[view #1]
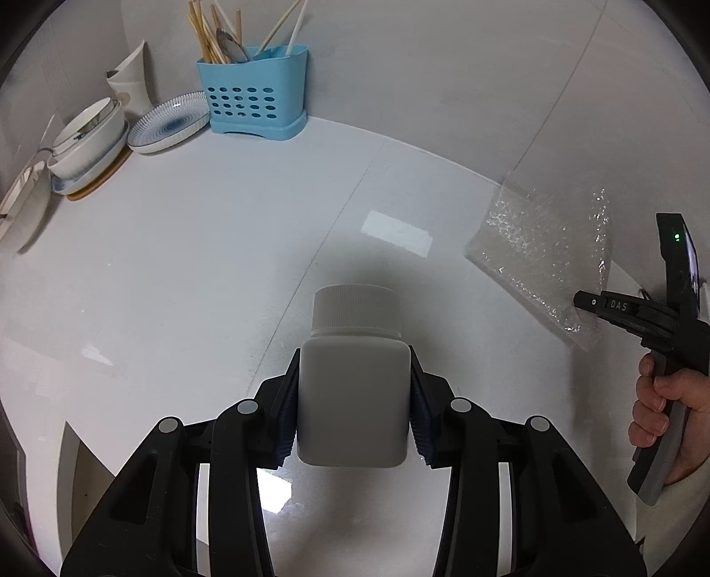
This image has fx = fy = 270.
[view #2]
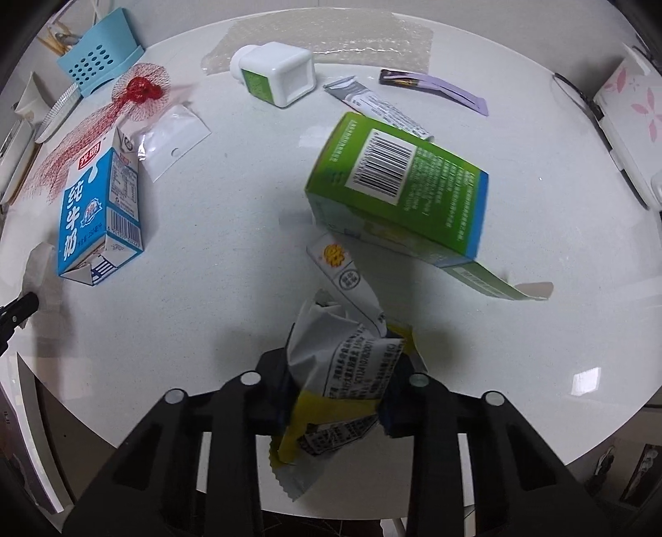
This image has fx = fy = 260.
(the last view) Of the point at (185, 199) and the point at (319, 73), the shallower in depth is the point at (185, 199).
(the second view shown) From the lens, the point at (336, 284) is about 97 millimeters away.
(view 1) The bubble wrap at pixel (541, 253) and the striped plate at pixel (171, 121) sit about 652 millimeters from each other.
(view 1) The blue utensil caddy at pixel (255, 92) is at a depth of 275 millimeters.
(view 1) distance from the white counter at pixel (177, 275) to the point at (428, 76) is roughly 380 millimeters
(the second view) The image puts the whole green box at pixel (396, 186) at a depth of 96 millimeters.
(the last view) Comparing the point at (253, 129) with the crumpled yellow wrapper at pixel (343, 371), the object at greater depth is the point at (253, 129).
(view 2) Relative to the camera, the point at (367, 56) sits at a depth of 182 millimeters.
